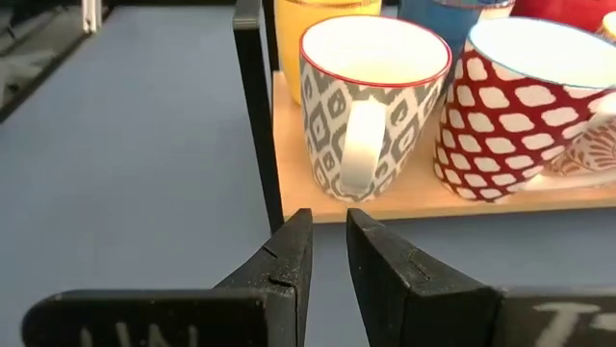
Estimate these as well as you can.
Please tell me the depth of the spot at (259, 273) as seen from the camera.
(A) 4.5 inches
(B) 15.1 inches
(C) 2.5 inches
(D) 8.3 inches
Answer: (C)
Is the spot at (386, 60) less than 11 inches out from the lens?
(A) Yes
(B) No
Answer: (A)
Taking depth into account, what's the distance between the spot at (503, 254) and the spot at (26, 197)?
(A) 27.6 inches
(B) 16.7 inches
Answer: (B)
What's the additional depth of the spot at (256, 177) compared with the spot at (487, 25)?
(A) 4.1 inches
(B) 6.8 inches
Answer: (A)
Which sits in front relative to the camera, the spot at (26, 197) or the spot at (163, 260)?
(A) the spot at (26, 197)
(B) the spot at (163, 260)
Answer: (B)
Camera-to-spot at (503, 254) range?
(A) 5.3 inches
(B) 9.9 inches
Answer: (B)
